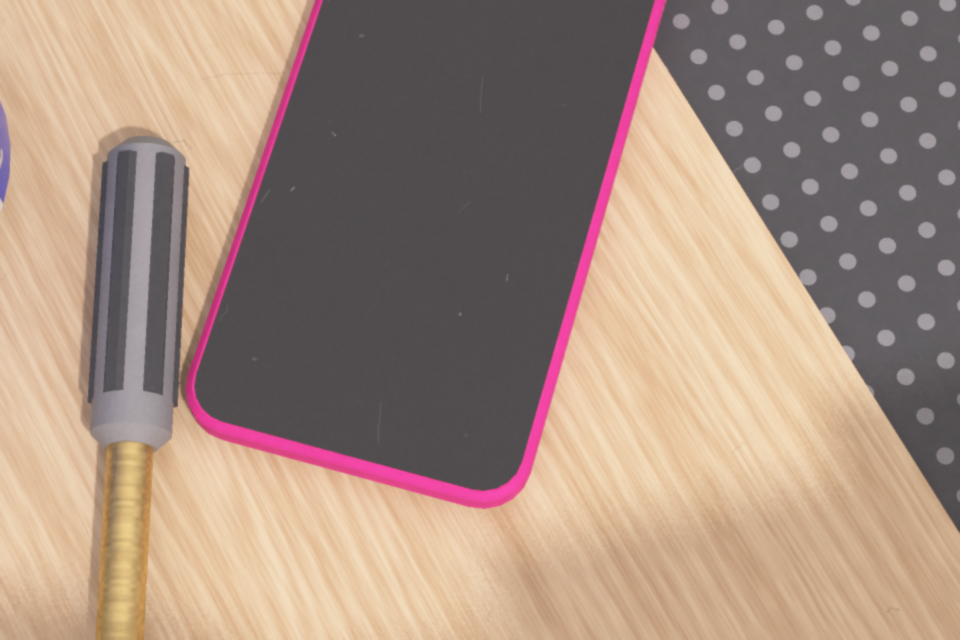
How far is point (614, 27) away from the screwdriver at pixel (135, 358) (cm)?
Just about 13.0 centimeters.
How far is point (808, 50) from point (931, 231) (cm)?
It's about 5.1 centimeters.
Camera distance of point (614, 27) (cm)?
Close to 55.9 centimeters.
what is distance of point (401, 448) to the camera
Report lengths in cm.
Roughly 52.5 centimeters.
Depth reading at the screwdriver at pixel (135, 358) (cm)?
It's about 52.2 centimeters away.
